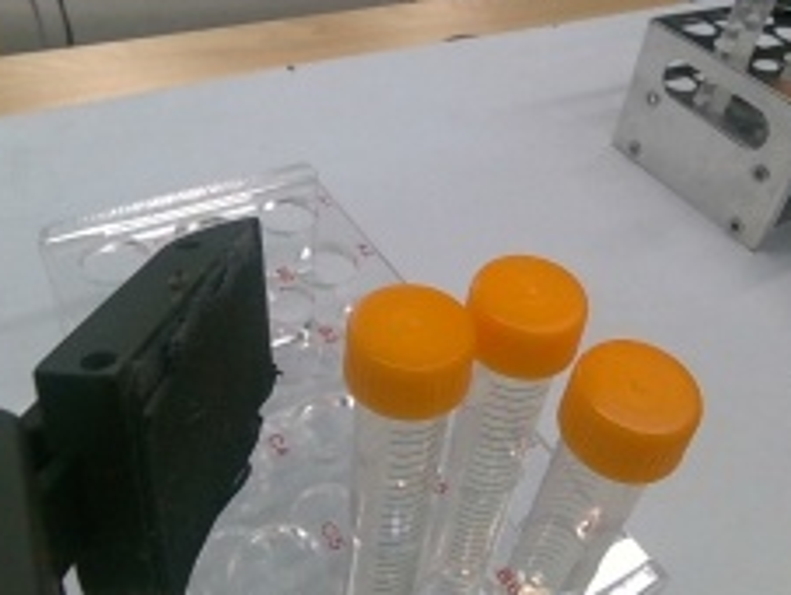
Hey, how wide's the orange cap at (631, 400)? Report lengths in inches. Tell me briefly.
The orange cap at (631, 400) is approximately 0.8 in in width.
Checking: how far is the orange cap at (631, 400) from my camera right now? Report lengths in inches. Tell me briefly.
The distance between the lens and the orange cap at (631, 400) is 4.5 in.
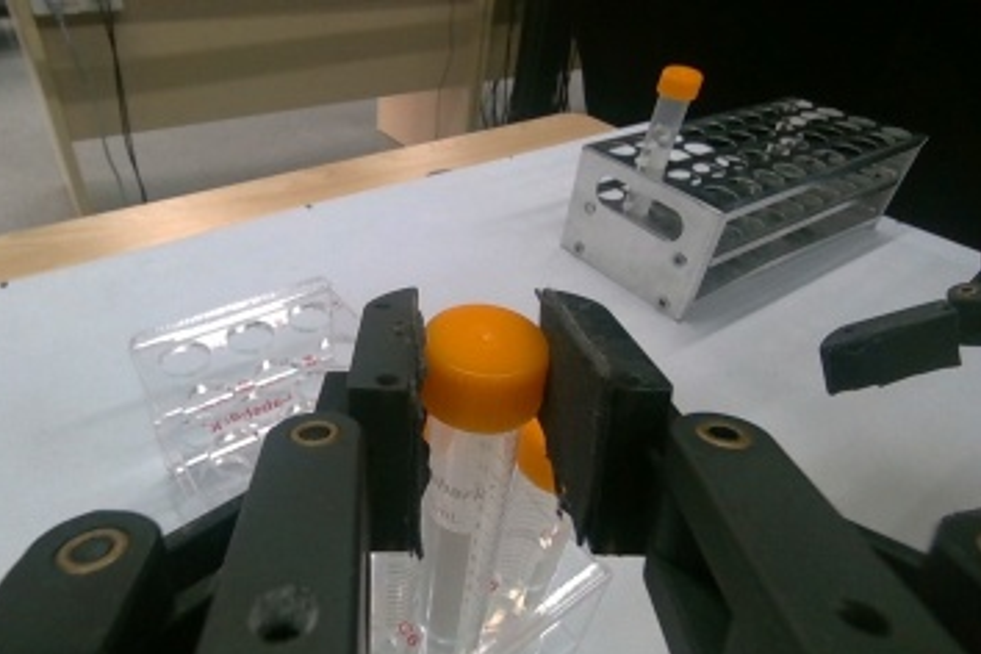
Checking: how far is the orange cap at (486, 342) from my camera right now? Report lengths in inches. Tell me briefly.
The distance between the lens and the orange cap at (486, 342) is 4.2 in.
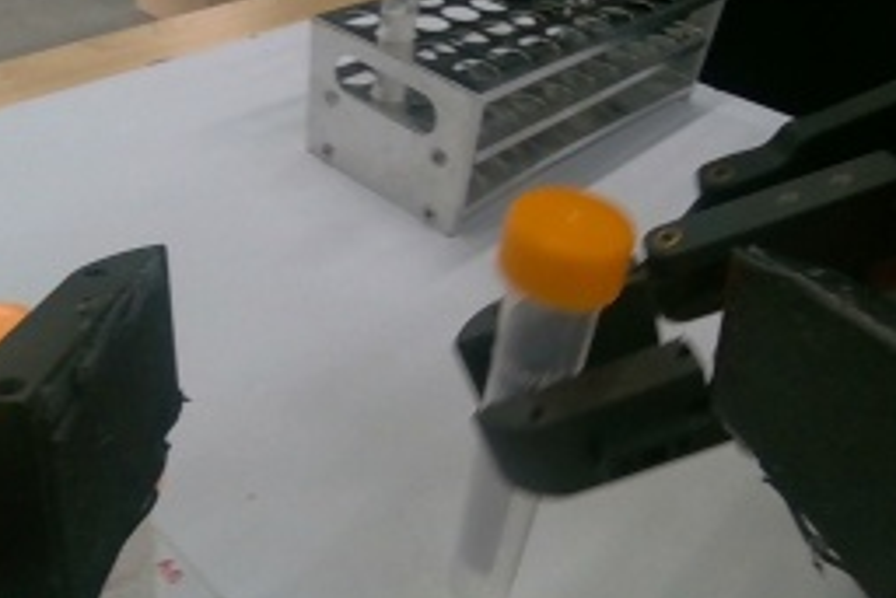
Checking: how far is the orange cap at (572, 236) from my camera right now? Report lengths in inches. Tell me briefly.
The distance between the lens and the orange cap at (572, 236) is 4.7 in.
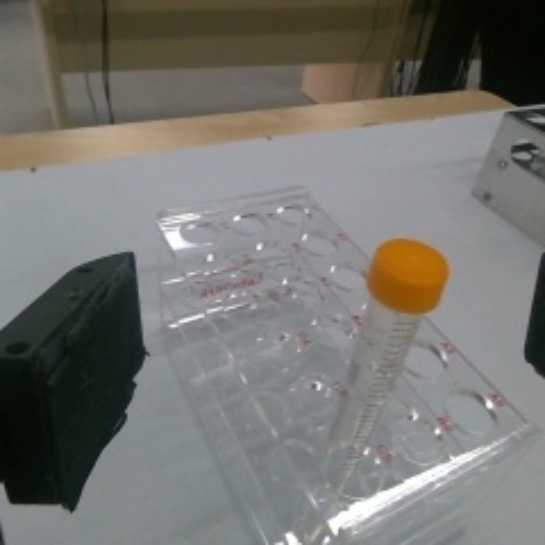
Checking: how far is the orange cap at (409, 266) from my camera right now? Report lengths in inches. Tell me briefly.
The distance between the lens and the orange cap at (409, 266) is 5.2 in.
